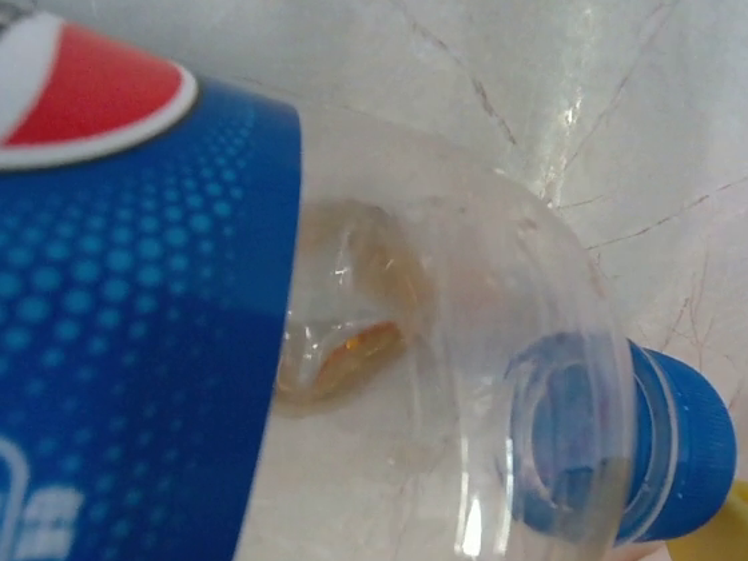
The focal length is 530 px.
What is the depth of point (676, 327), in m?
0.110
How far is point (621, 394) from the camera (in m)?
0.077
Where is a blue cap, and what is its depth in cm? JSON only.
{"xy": [684, 474], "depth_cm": 7.8}
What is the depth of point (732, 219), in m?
0.103
